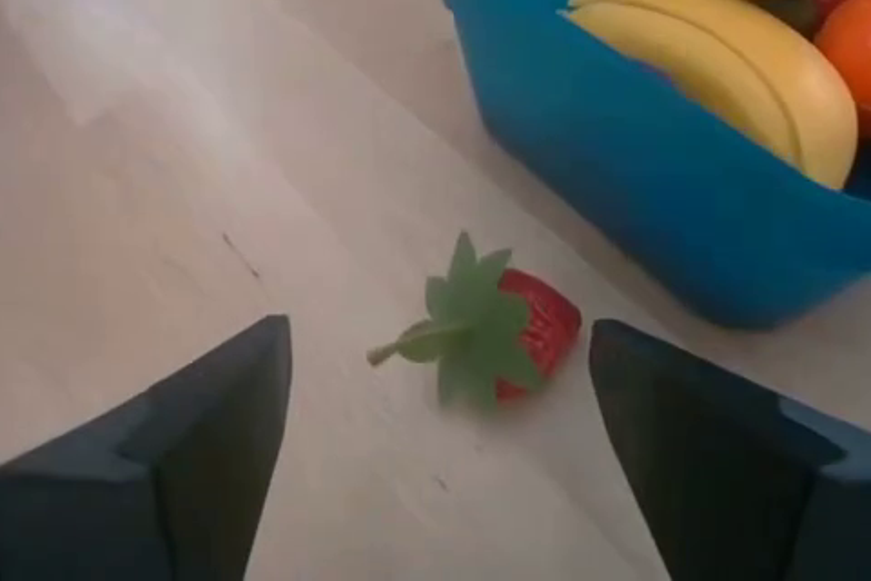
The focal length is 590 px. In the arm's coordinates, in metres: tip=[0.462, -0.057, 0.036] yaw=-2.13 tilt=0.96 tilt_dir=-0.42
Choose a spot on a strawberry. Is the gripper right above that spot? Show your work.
Strawberry: pixel (498, 336)
Where the gripper would land: (474, 429)
Gap right in the image ≈ 0.009 m
Gap up in the image ≈ 0.013 m
Image right, in the arm's axes = (cos(yaw), sin(yaw)) = (cos(-2.13), sin(-2.13)) = (-0.531, -0.848)
Image up, in the arm's axes = (-sin(yaw), cos(yaw)) = (0.848, -0.531)
Move = gap right * image right + gap up * image up = 0.009 * (-0.531, -0.848) + 0.013 * (0.848, -0.531) = (0.006, -0.015) m
New position = tip + move = (0.462, -0.057) + (0.006, -0.015) = (0.468, -0.072) m
Distance to move = sqrt(0.006^2 + (-0.015)^2) = 0.016 m
Lined up (within 0.02 m)? 0.016 < 0.02, so yes
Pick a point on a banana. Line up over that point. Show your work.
Banana: pixel (730, 39)
Where the gripper would land: (474, 429)
Gap right in the image ≈ 0.076 m
Gap up in the image ≈ 0.083 m
Image right, in the arm's axes = (cos(yaw), sin(yaw)) = (cos(-2.13), sin(-2.13)) = (-0.531, -0.848)
Image up, in the arm's axes = (-sin(yaw), cos(yaw)) = (0.848, -0.531)
Move = gap right * image right + gap up * image up = 0.076 * (-0.531, -0.848) + 0.083 * (0.848, -0.531) = (0.030, -0.109) m
New position = tip + move = (0.462, -0.057) + (0.030, -0.109) = (0.492, -0.166) m
Distance to move = sqrt(0.030^2 + (-0.109)^2) = 0.113 m
Already lined up (within 0.02 m)? 0.113 >= 0.02, so no
